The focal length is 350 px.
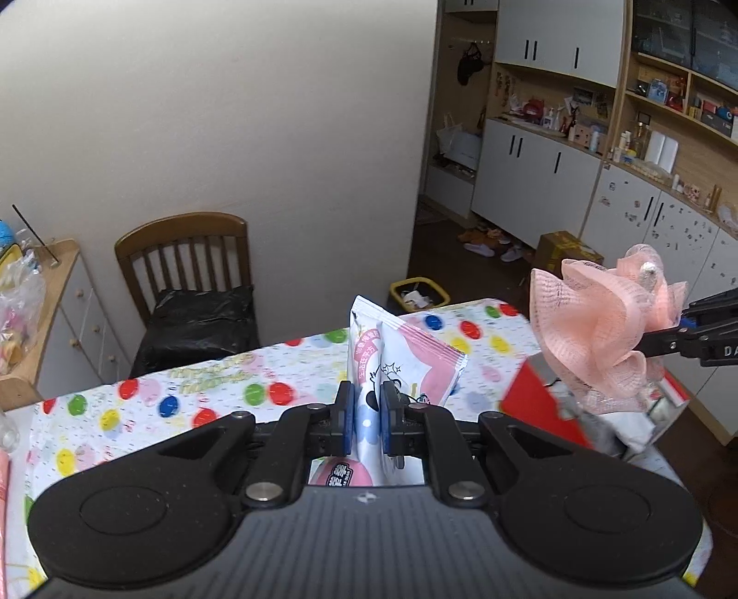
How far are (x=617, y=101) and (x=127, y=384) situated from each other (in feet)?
7.957

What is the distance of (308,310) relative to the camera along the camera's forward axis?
146.0 cm

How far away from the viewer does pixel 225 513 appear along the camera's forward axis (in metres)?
0.050

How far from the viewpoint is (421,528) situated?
0.050 metres

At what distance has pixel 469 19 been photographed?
208.6 centimetres

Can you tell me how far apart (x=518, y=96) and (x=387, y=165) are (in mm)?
1838

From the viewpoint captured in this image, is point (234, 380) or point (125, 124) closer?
point (234, 380)

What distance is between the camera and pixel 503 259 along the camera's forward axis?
240.9 cm

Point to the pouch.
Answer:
(397,364)

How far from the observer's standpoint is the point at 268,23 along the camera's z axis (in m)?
0.725

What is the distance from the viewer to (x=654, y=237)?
138.7 cm

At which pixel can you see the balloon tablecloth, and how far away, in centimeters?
[152, 415], 44.5 centimeters

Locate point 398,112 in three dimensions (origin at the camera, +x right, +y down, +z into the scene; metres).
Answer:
(0.122, -0.710, 1.114)

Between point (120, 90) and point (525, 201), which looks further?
point (525, 201)

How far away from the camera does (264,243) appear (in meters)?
1.175

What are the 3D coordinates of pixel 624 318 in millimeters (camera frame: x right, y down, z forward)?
(161, 7, 171)

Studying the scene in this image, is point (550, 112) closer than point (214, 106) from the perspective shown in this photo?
No

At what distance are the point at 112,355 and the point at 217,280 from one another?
1.526 feet

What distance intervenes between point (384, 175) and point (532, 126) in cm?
154.8
